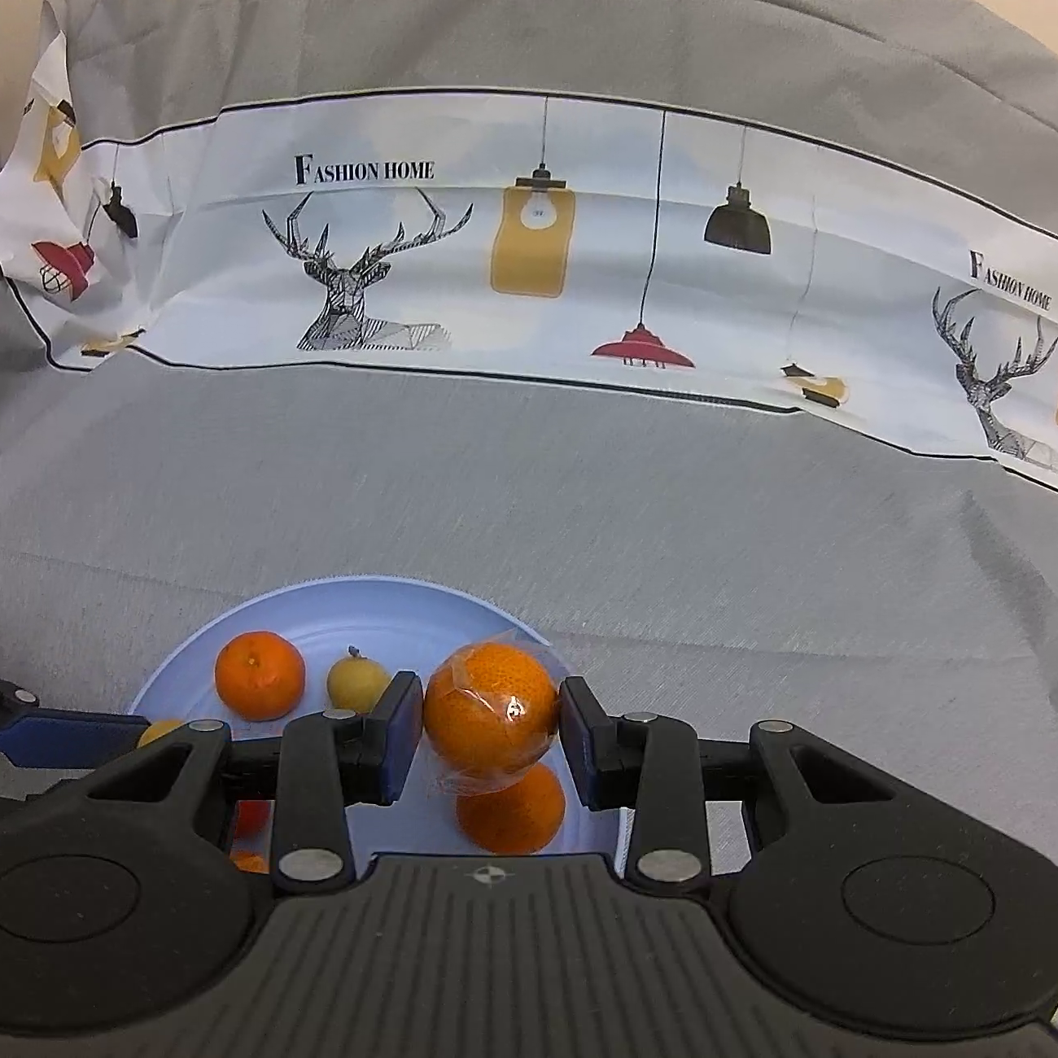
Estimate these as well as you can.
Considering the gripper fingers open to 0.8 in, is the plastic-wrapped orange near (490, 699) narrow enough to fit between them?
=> No.
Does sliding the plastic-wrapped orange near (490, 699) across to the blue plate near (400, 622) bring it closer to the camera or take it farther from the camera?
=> Farther.
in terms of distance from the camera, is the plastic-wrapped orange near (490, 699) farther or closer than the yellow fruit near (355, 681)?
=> Closer.
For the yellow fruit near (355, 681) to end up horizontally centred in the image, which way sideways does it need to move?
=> Right.
